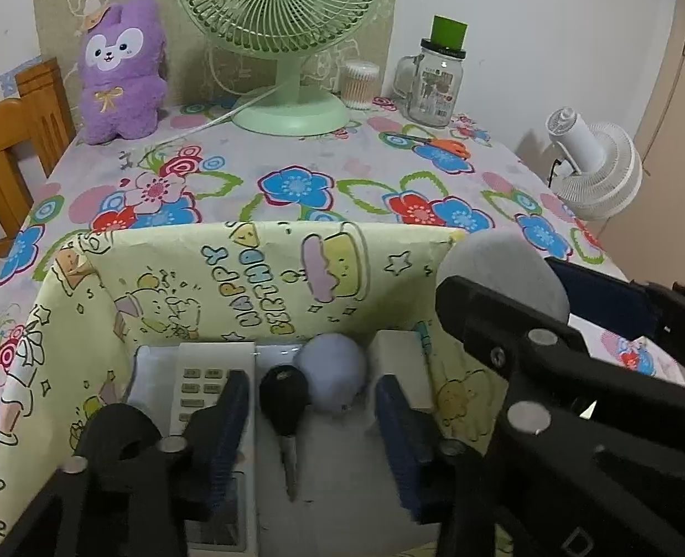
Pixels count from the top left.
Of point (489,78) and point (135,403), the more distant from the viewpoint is point (489,78).
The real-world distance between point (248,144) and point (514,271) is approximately 36.1 centimeters.
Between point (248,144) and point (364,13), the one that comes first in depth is point (364,13).
